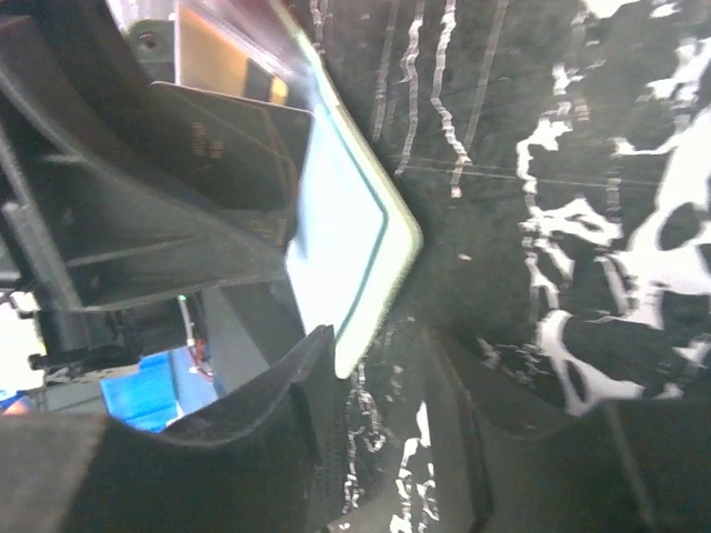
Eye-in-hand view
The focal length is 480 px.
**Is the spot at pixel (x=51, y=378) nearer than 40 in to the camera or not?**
yes

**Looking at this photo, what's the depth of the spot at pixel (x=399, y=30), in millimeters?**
About 134 mm from the camera.

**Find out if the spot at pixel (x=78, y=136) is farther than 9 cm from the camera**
yes

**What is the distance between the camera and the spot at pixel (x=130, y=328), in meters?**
Looks like 0.484 m.

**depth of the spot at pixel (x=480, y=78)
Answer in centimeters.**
It's about 11.2 cm away.

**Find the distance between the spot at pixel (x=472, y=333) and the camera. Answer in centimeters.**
Depth: 13.6 cm.

